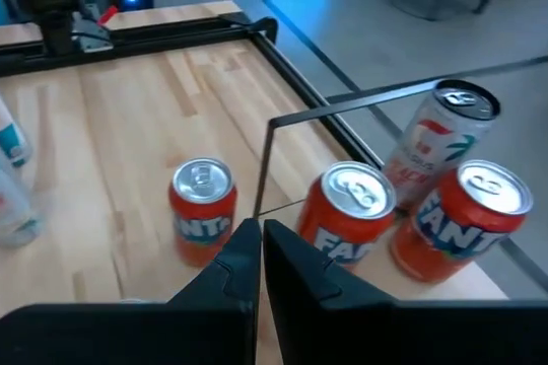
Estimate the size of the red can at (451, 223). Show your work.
Actual size ≈ 12.6 cm
Edges: (398, 264), (515, 176)
Size in pixels = √((515 − 398)² + (264 − 176)²) = 146 px
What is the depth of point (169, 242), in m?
0.390
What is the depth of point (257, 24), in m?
0.692
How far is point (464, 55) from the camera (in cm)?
248.5
